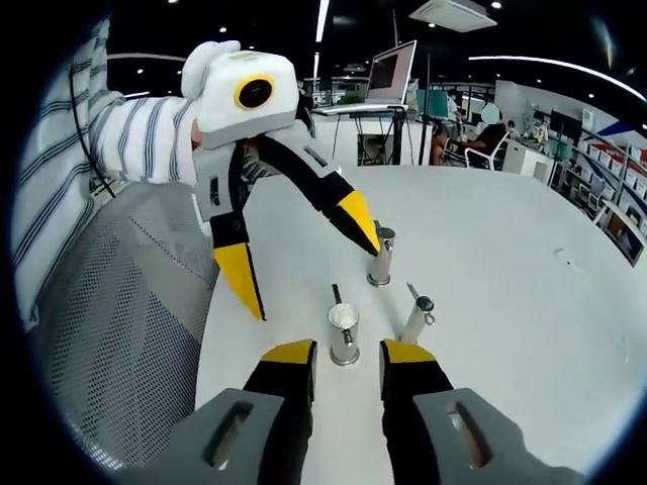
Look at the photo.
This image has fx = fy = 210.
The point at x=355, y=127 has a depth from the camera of 1740 mm.
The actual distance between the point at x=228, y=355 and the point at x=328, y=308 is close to 111 mm.
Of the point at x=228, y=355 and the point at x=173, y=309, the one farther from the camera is the point at x=173, y=309.
